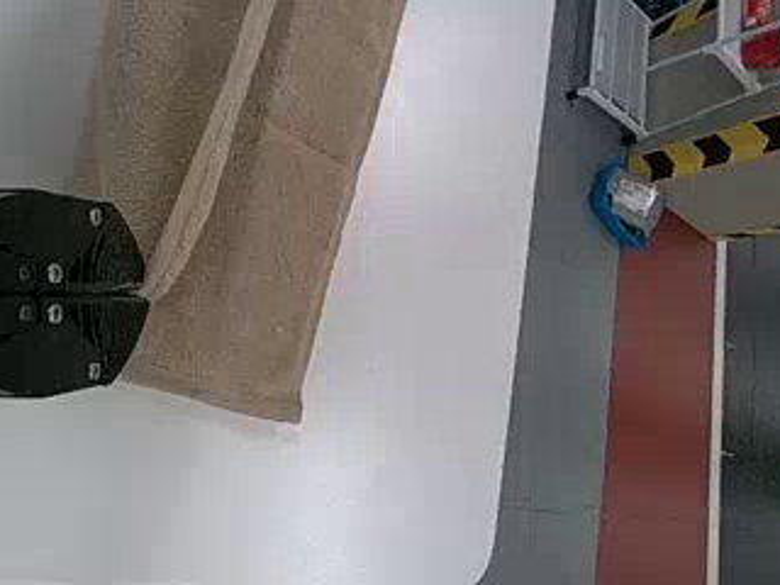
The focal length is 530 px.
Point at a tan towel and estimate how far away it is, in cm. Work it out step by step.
Pixel: (254, 230)
Endpoints: (83, 149), (344, 212)
Size in pixels = √((344 − 83)² + (212 − 149)²) = 268 px
Real size ≈ 17.5 cm
Distance = focal length × real size ÷ size in pixels = 530 × 17.5 ÷ 268 = 34.6 cm
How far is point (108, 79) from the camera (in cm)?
28.9
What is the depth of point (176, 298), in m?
0.307
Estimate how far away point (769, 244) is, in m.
2.973
